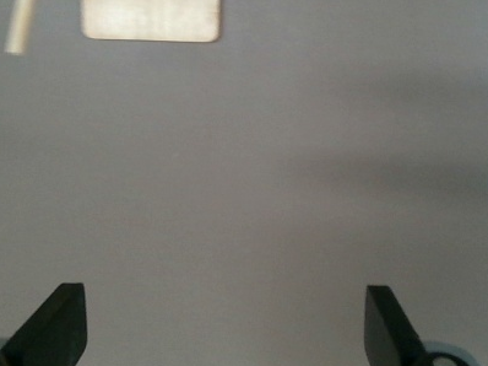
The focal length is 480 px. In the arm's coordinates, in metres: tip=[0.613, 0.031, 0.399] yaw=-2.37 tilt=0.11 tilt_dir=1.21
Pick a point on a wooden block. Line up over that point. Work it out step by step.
Wooden block: pixel (173, 7)
Spot straight below the gripper: (281, 136)
Offset right in the image ≈ -0.122 m
Offset up in the image ≈ 0.152 m
Image right, in the arm's axes = (cos(yaw), sin(yaw)) = (cos(-2.37), sin(-2.37)) = (-0.717, -0.697)
Image up, in the arm's axes = (-sin(yaw), cos(yaw)) = (0.697, -0.717)
Move = offset right × image right + offset up × image up = -0.122 × (-0.717, -0.697) + 0.152 × (0.697, -0.717) = (0.193, -0.024) m
Target = tip + move = (0.613, 0.031) + (0.193, -0.024) = (0.806, 0.007) m
Length of the move = √(0.193² + (-0.024)²) = 0.194 m
Lined up to begin with (within 0.02 m)? 0.194 ≥ 0.02, so no
